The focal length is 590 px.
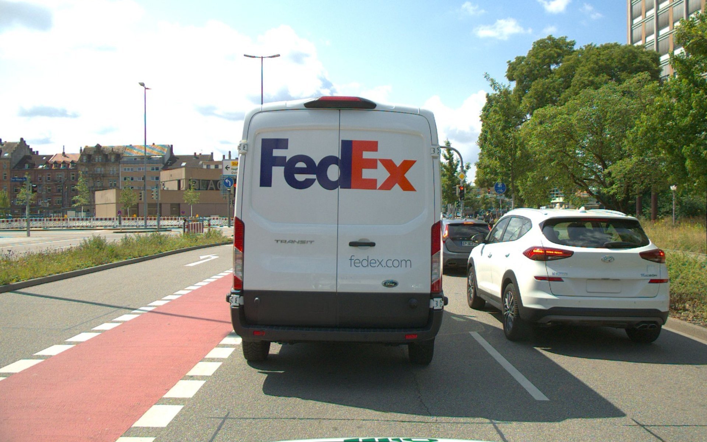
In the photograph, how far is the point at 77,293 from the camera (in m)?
11.1

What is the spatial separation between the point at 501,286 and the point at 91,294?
292 inches

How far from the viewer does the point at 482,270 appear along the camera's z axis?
957cm

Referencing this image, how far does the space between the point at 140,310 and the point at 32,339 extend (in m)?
2.24

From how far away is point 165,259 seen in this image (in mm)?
19093

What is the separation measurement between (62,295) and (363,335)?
786 cm

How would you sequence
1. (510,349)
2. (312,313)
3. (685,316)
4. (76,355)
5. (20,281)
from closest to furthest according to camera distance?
1. (312,313)
2. (76,355)
3. (510,349)
4. (685,316)
5. (20,281)

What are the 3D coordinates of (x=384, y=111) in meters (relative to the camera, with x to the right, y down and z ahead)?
(0.23, -0.92, 5.41)

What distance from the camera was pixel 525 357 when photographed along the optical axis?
668 centimetres

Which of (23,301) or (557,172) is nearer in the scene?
(23,301)

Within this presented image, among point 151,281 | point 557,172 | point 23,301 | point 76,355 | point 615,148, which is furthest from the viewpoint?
point 557,172

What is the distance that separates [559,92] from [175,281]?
5577cm

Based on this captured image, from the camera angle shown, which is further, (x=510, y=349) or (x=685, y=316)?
(x=685, y=316)

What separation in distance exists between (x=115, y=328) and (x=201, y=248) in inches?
677

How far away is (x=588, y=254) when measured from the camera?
6.85 meters

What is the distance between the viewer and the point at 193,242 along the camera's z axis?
25.0 metres

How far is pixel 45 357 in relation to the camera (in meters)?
6.29

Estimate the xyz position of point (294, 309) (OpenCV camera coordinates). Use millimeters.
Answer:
(-572, 778, 5265)

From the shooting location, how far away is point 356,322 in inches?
206

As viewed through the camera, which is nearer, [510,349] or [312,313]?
[312,313]

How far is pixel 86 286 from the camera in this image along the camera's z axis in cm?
1226

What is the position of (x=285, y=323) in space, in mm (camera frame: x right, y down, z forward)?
(-646, 889, 5215)

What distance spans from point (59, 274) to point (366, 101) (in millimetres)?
10779
